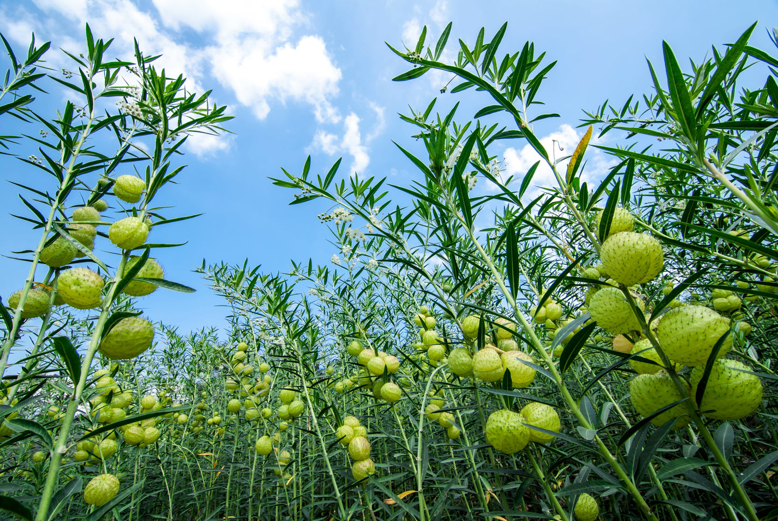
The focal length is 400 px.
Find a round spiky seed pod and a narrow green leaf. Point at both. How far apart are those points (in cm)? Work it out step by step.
Round spiky seed pod: pixel (692, 334), depth ≈ 30.4 cm
Narrow green leaf: pixel (133, 421), depth ≈ 31.6 cm
Offset across the image ≈ 44.4 cm
Depth offset = 31.6 - 30.4 = 1.2 cm
Distance = √(offset across the image² + depth offset²) = √(44.4² + 1.2²) = 44.4 cm
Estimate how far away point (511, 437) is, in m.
0.42
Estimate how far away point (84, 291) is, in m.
0.35
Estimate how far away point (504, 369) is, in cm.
47.1
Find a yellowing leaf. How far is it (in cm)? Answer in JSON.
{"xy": [578, 155], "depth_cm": 43.6}
